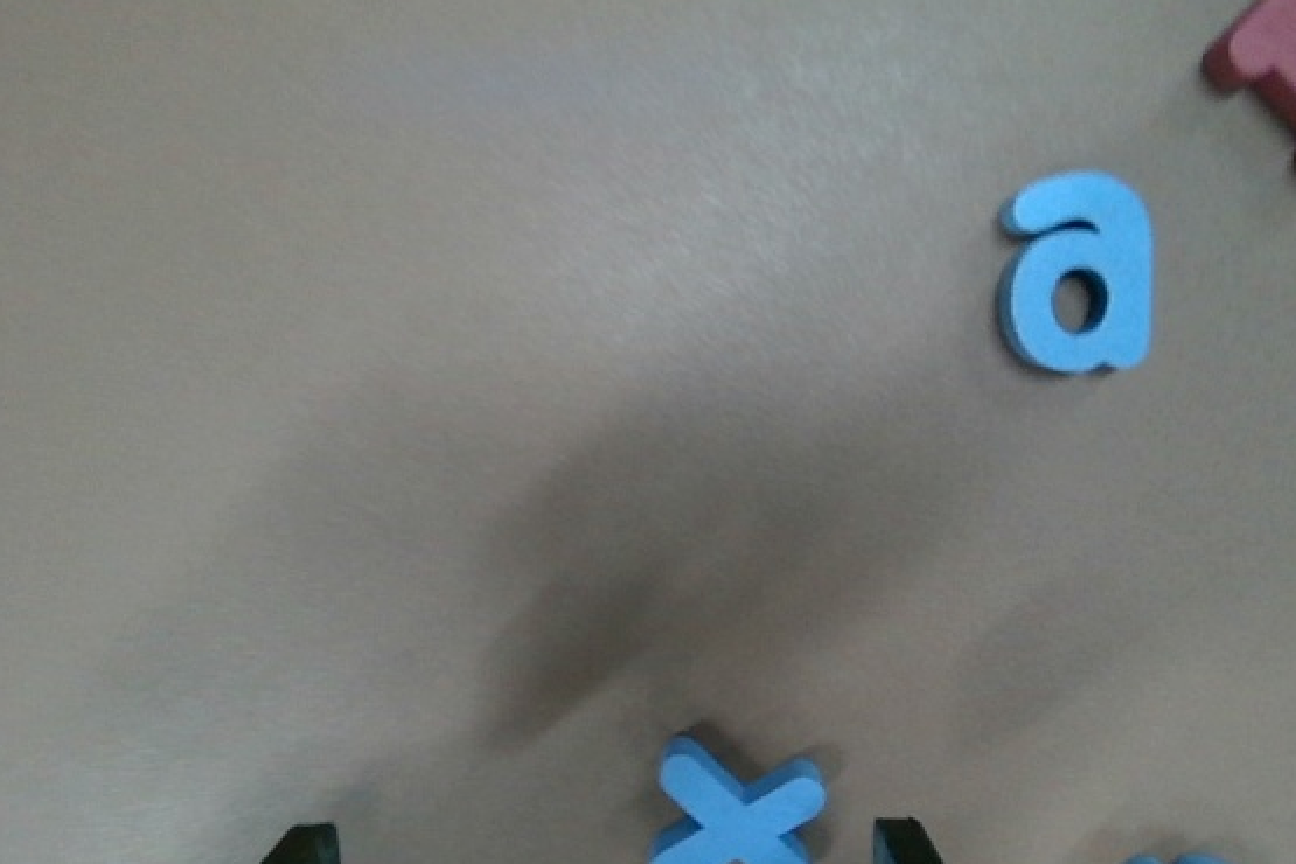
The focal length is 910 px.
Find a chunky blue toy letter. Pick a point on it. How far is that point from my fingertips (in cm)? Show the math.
Where the fingertips would meet: pixel (608, 834), depth ≈ 16.4 cm
Chunky blue toy letter: pixel (1087, 223), depth ≈ 15.3 cm
Ahead = object depth − fingertip depth = 15.3 − 16.4 = -1.1 cm
Right of the fingertips ≈ 8.2 cm
Down from the fingertips ≈ -10.8 cm
Distance = √(ahead² + right² + down²) = √((-1.1)² + 8.2² + (-10.8)²) = 13.6 cm
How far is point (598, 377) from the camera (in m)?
0.163
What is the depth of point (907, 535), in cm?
16.6
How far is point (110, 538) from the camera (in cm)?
16.9
